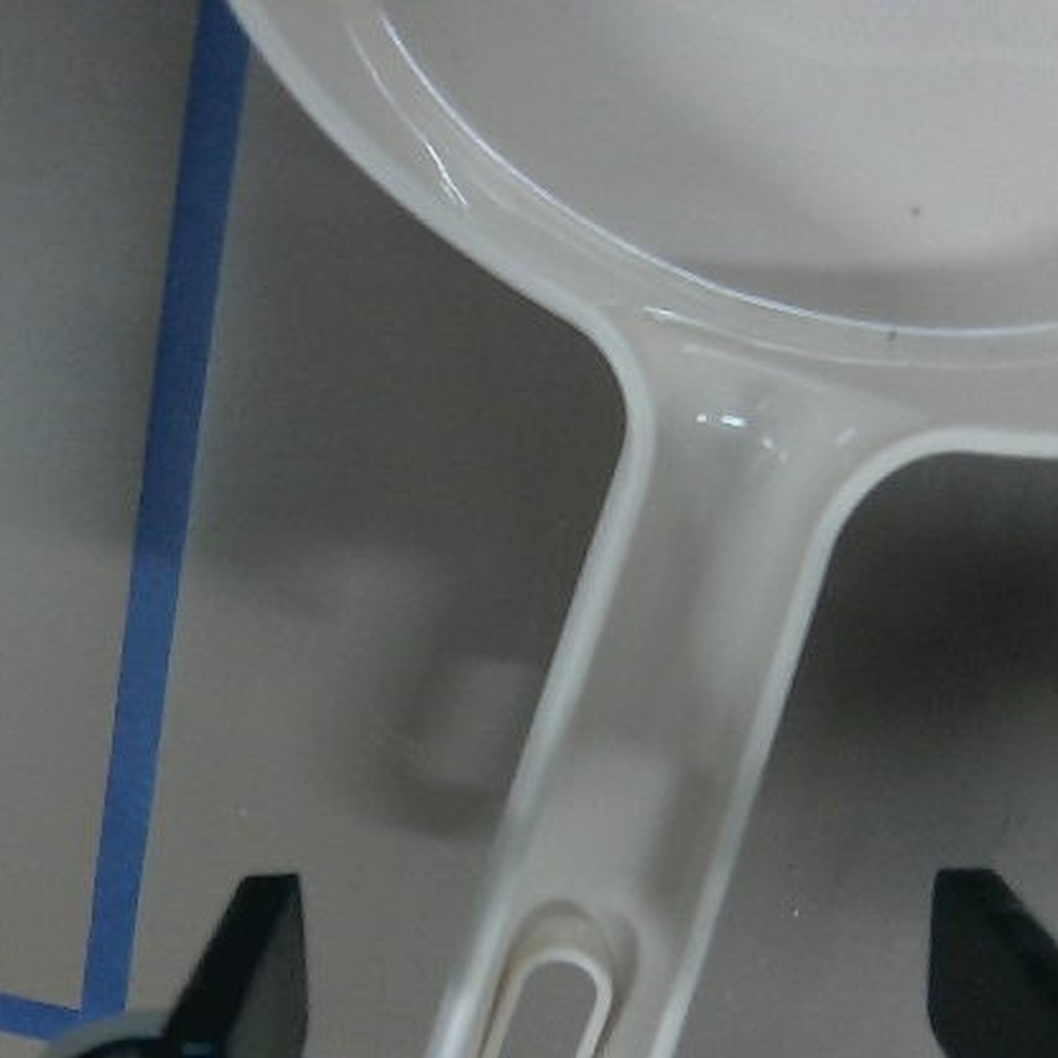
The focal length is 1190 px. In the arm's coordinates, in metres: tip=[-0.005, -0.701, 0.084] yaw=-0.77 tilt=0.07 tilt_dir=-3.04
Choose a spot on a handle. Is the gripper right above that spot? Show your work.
Handle: pixel (748, 465)
Where the gripper would land: (619, 855)
Offset right in the image ≈ 0.019 m
Offset up in the image ≈ 0.053 m
Image right, in the arm's axes = (cos(yaw), sin(yaw)) = (cos(-0.77), sin(-0.77)) = (0.718, -0.696)
Image up, in the arm's axes = (-sin(yaw), cos(yaw)) = (0.696, 0.718)
Move = offset right × image right + offset up × image up = 0.019 × (0.718, -0.696) + 0.053 × (0.696, 0.718) = (0.051, 0.025) m
Goal = tip + move = (-0.005, -0.701) + (0.051, 0.025) = (0.046, -0.676) m
Length of the move = √(0.051² + 0.025²) = 0.057 m
Lined up (within 0.02 m)? 0.057 ≥ 0.02, so no
